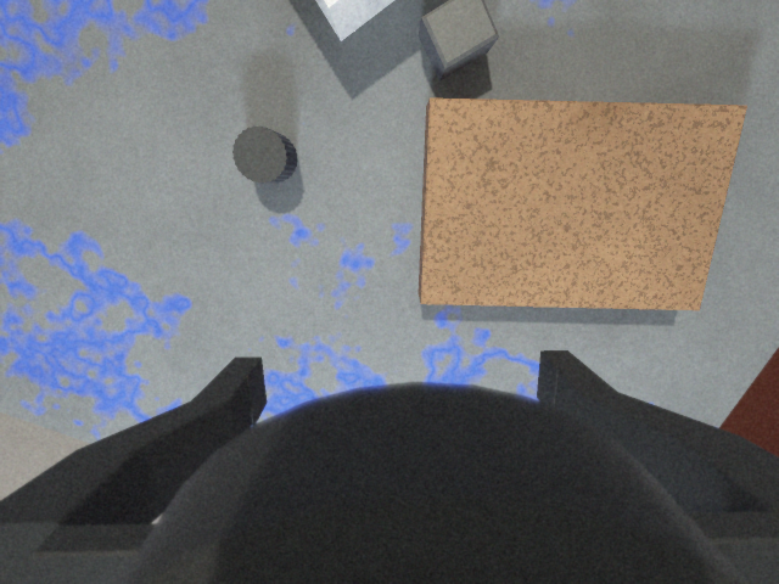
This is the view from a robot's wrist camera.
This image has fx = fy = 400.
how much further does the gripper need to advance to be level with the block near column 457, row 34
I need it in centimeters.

5.7 cm

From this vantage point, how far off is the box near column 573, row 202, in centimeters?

18.0 cm

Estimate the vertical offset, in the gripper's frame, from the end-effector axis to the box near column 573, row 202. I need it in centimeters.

5.6 cm up

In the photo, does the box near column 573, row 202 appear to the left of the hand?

No

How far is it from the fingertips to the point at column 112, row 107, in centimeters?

18.7 cm

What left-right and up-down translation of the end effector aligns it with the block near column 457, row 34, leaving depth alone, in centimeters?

2.3 cm to the right; 12.2 cm up

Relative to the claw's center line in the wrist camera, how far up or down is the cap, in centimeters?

7.6 cm up

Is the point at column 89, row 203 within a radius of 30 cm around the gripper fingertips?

Yes

